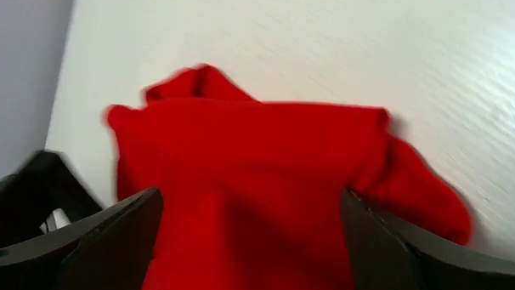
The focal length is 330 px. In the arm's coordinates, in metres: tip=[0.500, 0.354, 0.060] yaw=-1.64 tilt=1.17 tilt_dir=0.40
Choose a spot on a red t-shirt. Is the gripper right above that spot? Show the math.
Red t-shirt: pixel (248, 204)
Going straight down, the gripper lands at: (280, 194)
Gap right in the picture ~ -0.022 m
Gap up in the picture ~ -0.006 m
Picture right, in the arm's axes = (cos(yaw), sin(yaw)) = (cos(-1.64), sin(-1.64)) = (-0.069, -0.998)
Picture up, in the arm's axes = (-sin(yaw), cos(yaw)) = (0.998, -0.069)
Move = gap right * picture right + gap up * picture up = -0.022 * (-0.069, -0.998) + (-0.006) * (0.998, -0.069) = (-0.004, 0.022) m
New position = tip + move = (0.500, 0.354) + (-0.004, 0.022) = (0.496, 0.376) m
Distance to move = sqrt((-0.004)**2 + 0.022**2) = 0.022 m
Lined up (within 0.02 m)? 0.022 >= 0.02, so no
